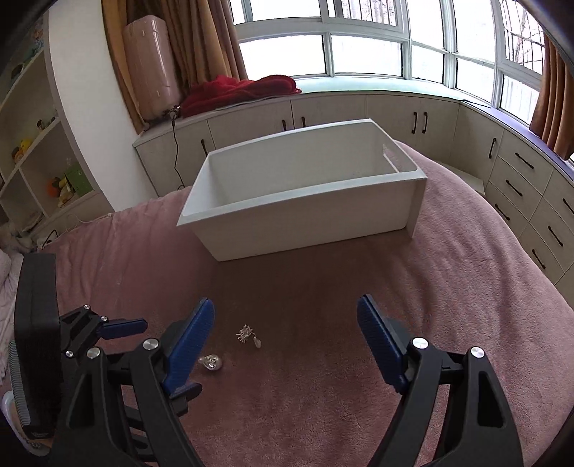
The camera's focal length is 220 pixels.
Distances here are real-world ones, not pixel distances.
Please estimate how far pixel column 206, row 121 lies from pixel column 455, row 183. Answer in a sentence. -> Pixel column 206, row 121 and pixel column 455, row 183 are 0.871 m apart.
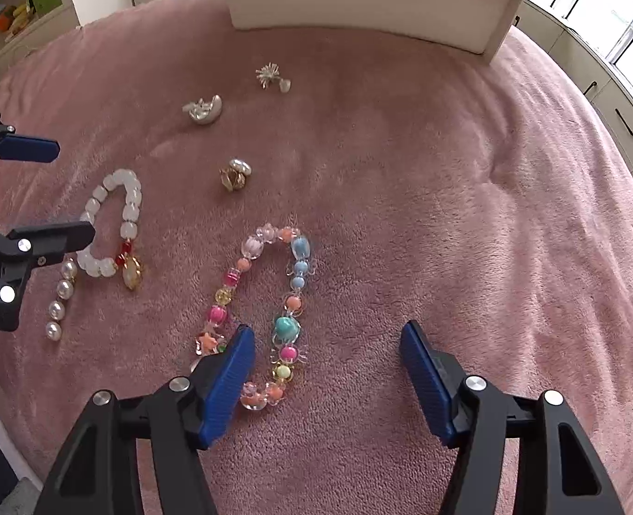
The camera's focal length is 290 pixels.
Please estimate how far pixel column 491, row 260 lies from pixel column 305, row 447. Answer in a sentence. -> Pixel column 491, row 260 and pixel column 305, row 447 are 0.130 m apart.
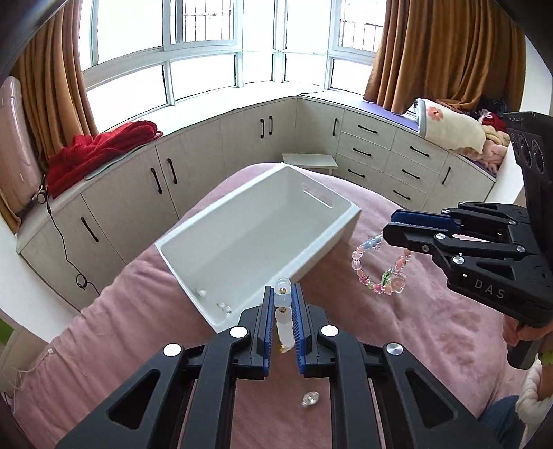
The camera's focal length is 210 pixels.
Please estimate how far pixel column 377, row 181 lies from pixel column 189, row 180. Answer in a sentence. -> Pixel column 377, row 181 and pixel column 189, row 180 are 1.179 m apart.
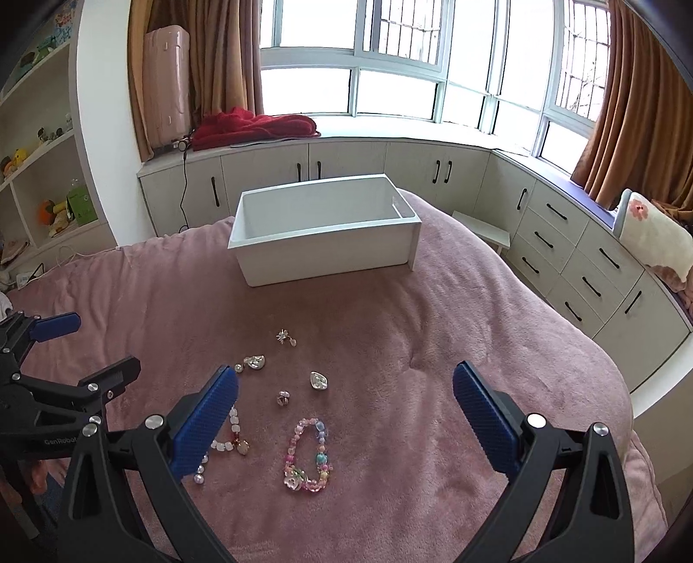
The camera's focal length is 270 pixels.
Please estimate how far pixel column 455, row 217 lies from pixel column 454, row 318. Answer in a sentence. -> Pixel column 455, row 217 and pixel column 454, row 318 are 1.138 m apart.
